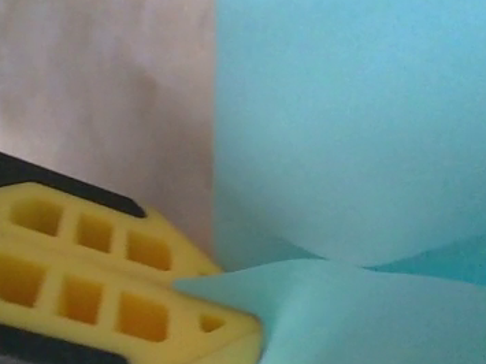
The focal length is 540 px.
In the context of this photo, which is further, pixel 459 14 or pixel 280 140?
pixel 280 140

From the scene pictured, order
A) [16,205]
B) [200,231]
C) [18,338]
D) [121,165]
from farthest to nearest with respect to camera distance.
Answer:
[121,165], [200,231], [16,205], [18,338]

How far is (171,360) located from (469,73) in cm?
6.7

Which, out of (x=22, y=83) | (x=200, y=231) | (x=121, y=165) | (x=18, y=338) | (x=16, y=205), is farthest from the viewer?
(x=22, y=83)

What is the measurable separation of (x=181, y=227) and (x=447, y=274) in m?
0.066

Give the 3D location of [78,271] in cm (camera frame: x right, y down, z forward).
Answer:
(-3.1, 1.7, 9.8)

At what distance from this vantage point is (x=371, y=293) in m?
0.099

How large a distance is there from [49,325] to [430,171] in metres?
0.068

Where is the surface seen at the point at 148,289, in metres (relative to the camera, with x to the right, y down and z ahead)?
(-0.018, 0.021, 0.103)

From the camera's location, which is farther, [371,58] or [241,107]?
[241,107]

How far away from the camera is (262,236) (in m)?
0.117

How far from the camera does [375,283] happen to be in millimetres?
98

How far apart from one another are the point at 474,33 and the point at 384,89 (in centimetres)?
1.6

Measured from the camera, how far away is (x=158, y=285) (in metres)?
0.105

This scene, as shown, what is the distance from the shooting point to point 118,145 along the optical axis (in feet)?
0.497

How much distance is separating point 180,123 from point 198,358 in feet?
0.200

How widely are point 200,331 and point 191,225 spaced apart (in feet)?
0.122

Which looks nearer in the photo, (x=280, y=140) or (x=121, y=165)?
(x=280, y=140)

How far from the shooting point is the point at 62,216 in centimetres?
11.0

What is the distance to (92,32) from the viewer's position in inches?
6.20

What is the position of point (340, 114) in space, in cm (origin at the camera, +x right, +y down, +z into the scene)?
(1.8, -1.2, 10.3)

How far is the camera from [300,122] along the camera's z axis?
0.359 ft

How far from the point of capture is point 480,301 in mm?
86
